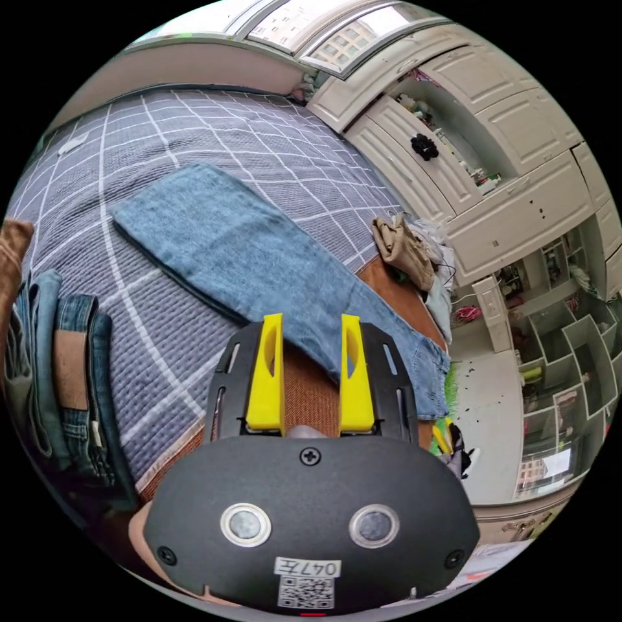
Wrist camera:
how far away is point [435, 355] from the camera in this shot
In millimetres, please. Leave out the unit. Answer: 1263
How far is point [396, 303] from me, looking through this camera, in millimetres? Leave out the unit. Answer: 1199
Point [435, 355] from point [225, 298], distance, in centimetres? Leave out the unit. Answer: 150.8
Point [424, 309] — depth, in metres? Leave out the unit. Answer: 1.495
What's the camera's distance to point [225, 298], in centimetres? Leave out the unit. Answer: 52.1
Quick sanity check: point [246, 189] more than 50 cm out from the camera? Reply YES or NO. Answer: YES
